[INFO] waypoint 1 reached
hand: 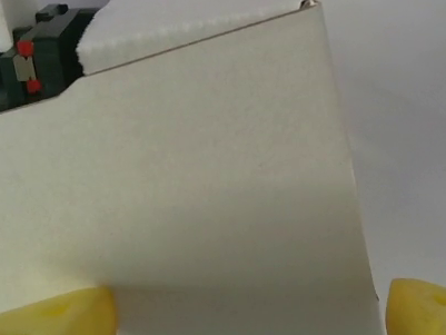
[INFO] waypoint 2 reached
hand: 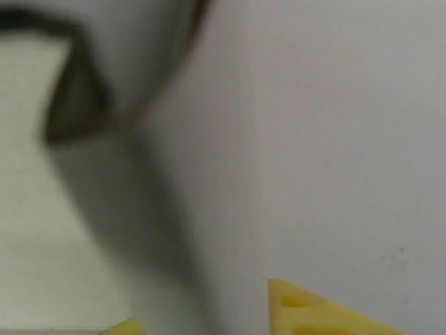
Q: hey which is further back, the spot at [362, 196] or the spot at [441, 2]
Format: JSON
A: {"result": "spot at [441, 2]"}
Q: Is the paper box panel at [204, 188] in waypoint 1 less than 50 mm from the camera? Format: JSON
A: {"result": false}
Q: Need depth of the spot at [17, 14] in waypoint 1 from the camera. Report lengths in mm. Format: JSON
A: {"result_mm": 159}
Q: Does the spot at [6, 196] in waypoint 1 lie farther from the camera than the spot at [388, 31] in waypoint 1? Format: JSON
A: {"result": false}
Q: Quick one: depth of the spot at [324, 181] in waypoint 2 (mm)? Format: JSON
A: {"result_mm": 284}
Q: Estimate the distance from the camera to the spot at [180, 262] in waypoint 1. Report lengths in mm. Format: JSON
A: {"result_mm": 88}
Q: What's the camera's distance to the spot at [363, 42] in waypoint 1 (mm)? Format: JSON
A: {"result_mm": 361}
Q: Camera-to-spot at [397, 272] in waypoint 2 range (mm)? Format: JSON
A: {"result_mm": 264}
